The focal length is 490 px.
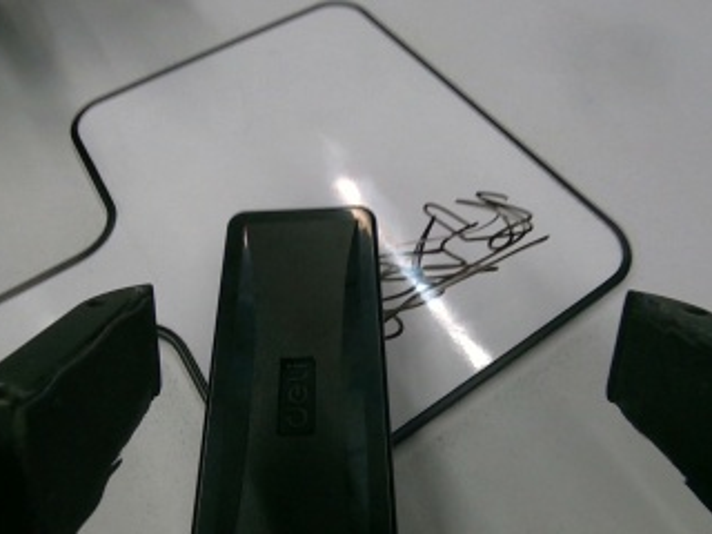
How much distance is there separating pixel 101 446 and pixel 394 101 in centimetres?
19.5

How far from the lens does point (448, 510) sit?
14.4cm

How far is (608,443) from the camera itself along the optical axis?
0.504 feet

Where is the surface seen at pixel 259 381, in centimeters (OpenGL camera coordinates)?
(-2.7, -3.1, -13.1)

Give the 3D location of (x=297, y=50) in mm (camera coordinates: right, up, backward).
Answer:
(-30, 111, -245)

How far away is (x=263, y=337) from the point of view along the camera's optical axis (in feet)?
0.452

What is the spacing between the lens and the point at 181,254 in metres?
0.185

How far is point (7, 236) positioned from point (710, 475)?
0.770 ft

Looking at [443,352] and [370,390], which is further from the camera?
[443,352]

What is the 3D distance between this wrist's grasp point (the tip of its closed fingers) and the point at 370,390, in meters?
0.031

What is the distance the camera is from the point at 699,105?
0.746 ft

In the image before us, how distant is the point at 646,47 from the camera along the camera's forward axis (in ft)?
0.814

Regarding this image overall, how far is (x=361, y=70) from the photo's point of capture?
0.776 feet

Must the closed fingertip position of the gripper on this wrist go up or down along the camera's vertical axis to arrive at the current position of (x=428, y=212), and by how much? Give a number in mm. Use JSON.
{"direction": "up", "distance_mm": 28}

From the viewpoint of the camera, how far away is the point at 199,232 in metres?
0.191

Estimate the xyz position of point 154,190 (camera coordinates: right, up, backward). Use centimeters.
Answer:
(-8.6, 3.3, -20.1)

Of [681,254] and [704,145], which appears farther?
[704,145]

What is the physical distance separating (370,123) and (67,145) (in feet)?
0.461

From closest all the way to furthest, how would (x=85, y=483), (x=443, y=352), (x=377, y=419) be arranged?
(x=85, y=483), (x=377, y=419), (x=443, y=352)

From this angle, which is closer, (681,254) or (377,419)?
(377,419)

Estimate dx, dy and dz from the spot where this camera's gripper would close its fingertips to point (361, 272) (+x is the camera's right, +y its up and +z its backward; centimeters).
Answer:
(-0.2, 0.5, -3.5)

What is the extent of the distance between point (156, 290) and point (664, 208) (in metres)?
0.202

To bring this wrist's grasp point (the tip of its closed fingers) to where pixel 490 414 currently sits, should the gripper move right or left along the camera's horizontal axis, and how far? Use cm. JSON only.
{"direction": "right", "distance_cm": 4.0}

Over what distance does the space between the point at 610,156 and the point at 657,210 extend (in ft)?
0.100

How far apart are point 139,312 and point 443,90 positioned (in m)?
0.191

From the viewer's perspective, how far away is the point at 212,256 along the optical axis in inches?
7.27

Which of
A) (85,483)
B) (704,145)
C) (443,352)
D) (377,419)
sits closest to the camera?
(85,483)
